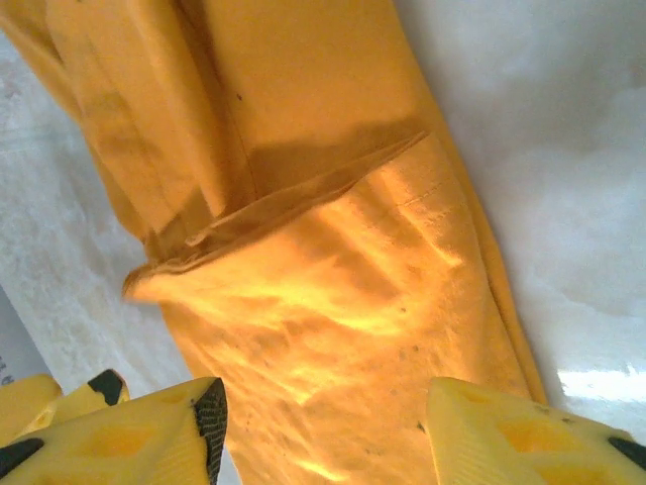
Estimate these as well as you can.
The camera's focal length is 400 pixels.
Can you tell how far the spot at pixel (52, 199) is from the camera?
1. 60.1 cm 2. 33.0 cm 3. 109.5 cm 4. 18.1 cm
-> 2. 33.0 cm
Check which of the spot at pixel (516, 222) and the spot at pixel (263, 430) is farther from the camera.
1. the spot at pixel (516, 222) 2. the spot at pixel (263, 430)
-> 2. the spot at pixel (263, 430)
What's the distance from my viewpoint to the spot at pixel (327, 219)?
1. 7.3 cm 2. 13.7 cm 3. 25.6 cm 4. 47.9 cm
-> 2. 13.7 cm
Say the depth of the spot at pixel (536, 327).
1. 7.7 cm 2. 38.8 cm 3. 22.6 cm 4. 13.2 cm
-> 4. 13.2 cm
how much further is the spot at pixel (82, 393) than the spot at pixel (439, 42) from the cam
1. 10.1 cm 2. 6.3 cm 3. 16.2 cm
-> 1. 10.1 cm
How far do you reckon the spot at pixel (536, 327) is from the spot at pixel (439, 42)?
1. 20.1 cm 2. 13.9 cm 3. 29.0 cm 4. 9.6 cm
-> 4. 9.6 cm
